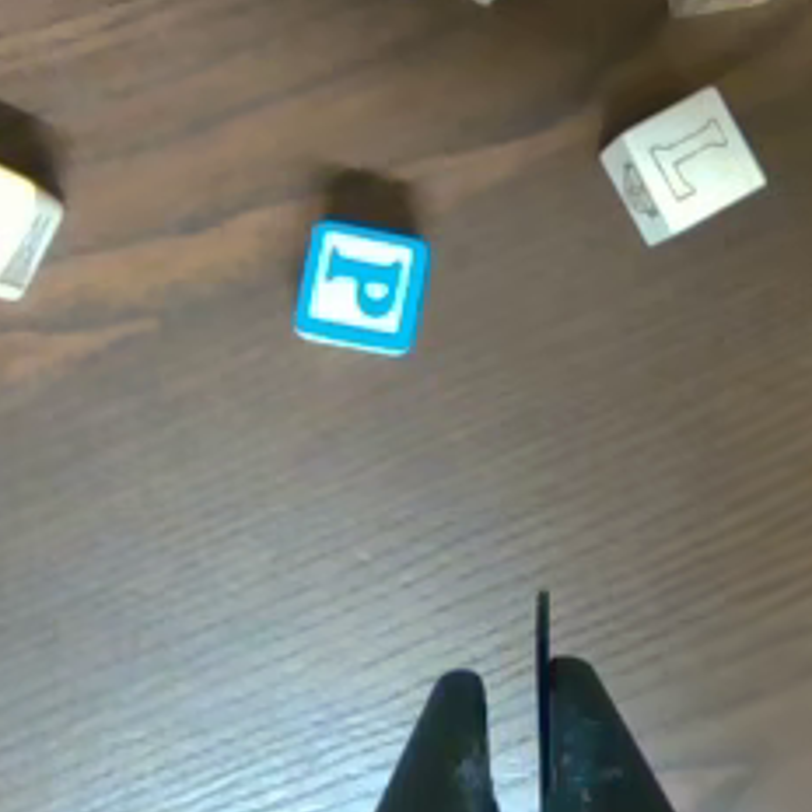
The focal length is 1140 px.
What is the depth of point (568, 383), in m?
0.331
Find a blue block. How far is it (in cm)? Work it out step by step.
Location: (355, 288)
Edges: (302, 277), (423, 301)
Size in pixels = √((423 − 302)² + (301 − 277)²) = 123 px
Real size ≈ 3.1 cm
Depth = focal length × real size ÷ size in pixels = 1140 × 3.1 ÷ 123 = 28.7 cm
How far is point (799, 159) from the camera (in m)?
0.343
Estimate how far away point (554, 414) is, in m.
0.330
